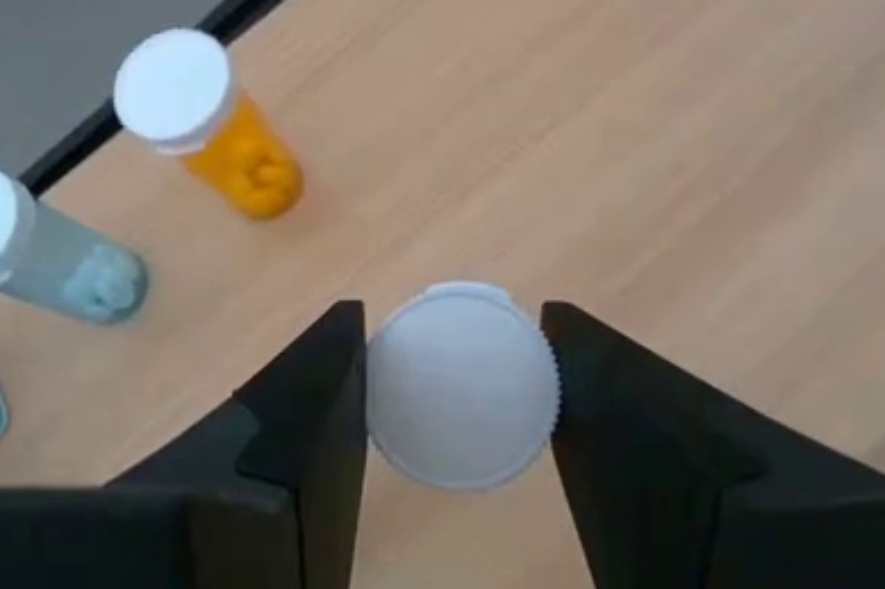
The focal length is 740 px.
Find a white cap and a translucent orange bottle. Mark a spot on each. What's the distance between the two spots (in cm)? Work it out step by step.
White cap: pixel (460, 358), depth: about 9.3 cm
Translucent orange bottle: pixel (183, 105), depth: about 15.2 cm
Offset in the image plane: about 6.5 cm
Depth offset = 15.2 - 9.3 = 5.9 cm
Total distance = sqrt(offset in the image plane^2 + depth offset^2) = sqrt(6.5^2 + 5.9^2) = 8.8 cm
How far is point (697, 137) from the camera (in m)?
0.194
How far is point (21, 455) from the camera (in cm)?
19.8
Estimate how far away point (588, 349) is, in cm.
8.8
